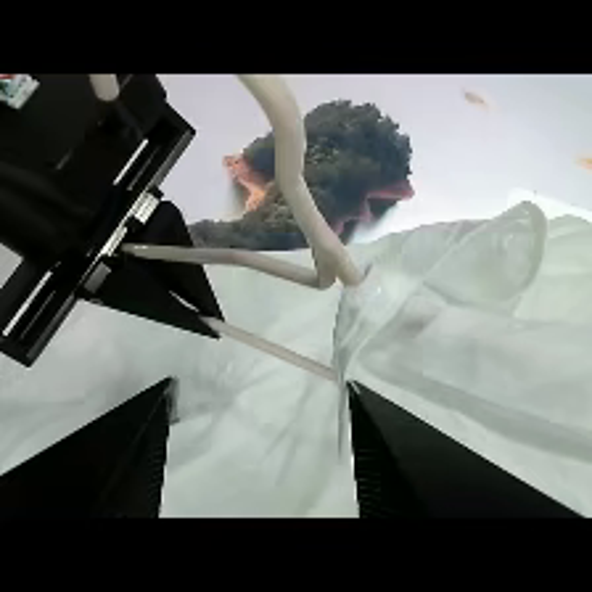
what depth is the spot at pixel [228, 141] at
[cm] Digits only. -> 53
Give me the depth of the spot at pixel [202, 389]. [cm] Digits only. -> 43
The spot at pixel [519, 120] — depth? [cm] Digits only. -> 47
